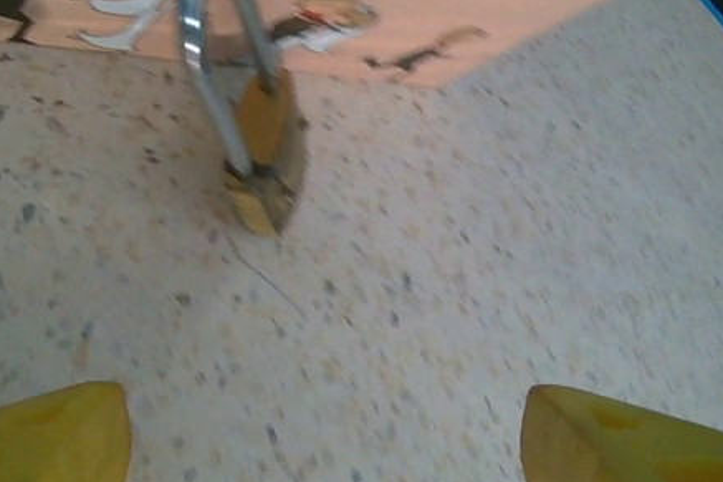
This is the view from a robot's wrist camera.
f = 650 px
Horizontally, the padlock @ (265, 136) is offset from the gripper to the left.
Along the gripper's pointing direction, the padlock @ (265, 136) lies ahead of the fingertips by 5.5 centimetres.
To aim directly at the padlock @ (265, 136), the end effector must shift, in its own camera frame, up.
